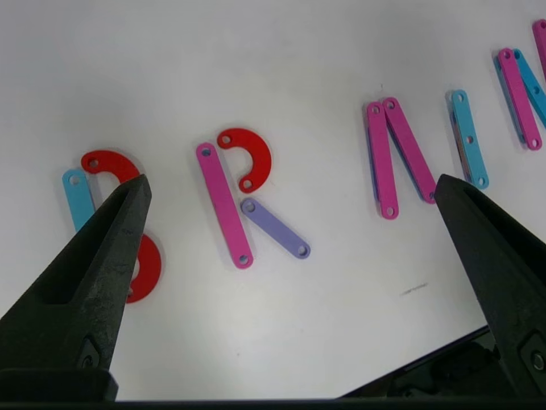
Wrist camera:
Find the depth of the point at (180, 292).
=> 36.3 cm
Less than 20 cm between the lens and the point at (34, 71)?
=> no
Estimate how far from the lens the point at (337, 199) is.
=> 40.3 cm
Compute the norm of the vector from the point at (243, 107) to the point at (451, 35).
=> 27.6 cm
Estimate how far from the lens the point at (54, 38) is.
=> 35.2 cm
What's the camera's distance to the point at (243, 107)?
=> 38.6 cm
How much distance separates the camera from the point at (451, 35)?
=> 44.6 cm
